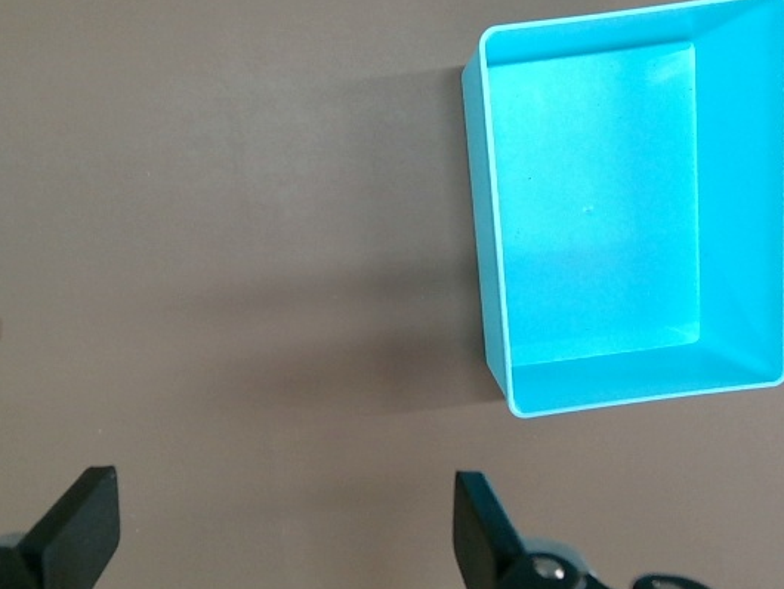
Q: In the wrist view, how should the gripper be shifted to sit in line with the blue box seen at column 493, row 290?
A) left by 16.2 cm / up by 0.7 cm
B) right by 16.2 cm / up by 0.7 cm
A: B)
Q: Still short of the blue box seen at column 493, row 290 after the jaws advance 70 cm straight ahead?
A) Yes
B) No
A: B)
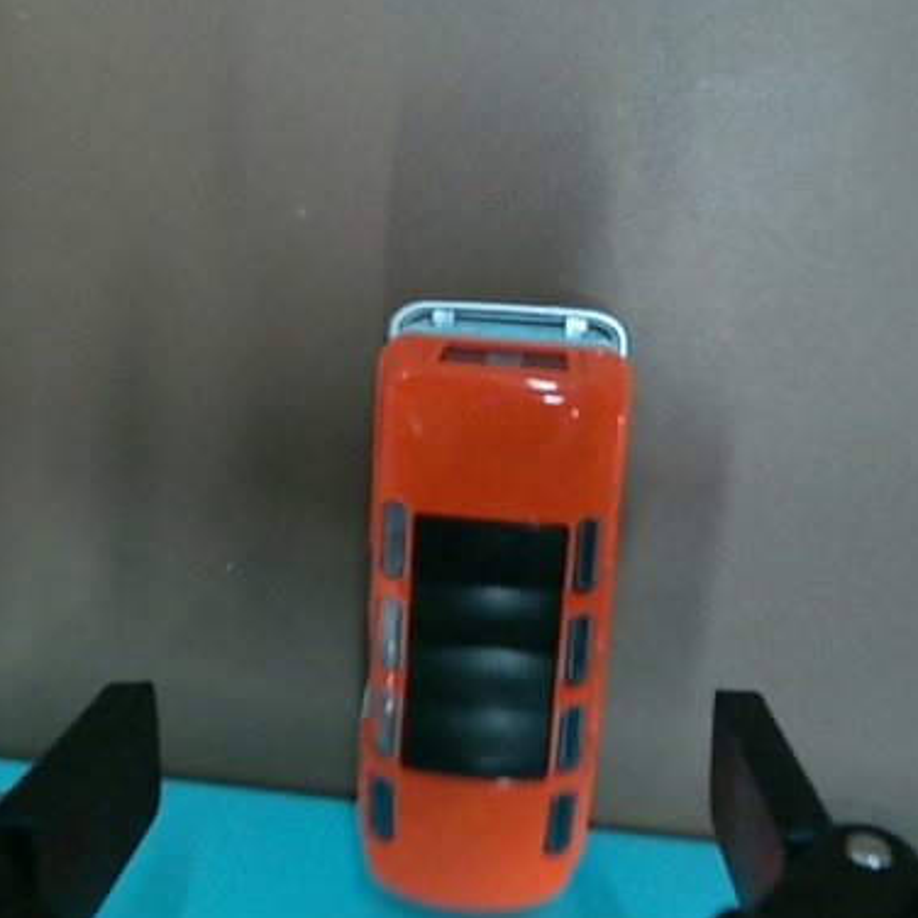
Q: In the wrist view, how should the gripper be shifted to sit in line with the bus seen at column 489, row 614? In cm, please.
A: right by 0.8 cm / up by 1.4 cm
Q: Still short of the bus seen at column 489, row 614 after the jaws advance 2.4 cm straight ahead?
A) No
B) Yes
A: A)
